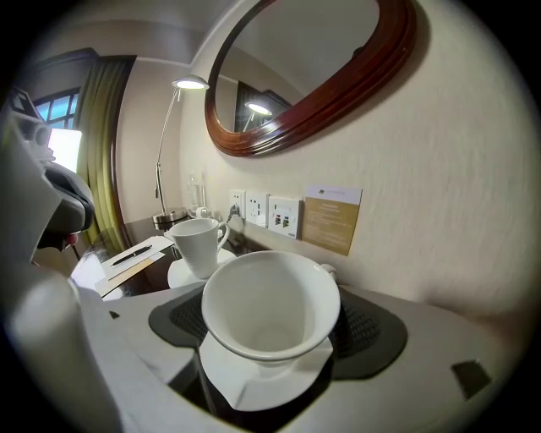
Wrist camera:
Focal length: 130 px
how much behind the surface at (349, 227) is the surface at (198, 135)
(in inches) Answer in JSON.
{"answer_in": 15.8}

how much behind the surface at (325, 125) is the surface at (222, 162)
(in inches) Answer in JSON.
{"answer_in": 10.4}

how much behind the surface at (364, 183) is the surface at (188, 184)
(in inches) Answer in JSON.
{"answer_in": 16.8}

How far is the surface at (200, 194) from me, looking through this camera, in inches? Answer in JSON.
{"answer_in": 24.9}

Say how far the surface at (188, 184) is from the surface at (222, 162). (in inches) Answer in JSON.
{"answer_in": 11.8}

Based on this photo, what's the distance between the surface at (364, 183) and the surface at (349, 227), in inches? Answer in JSON.
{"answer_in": 3.0}

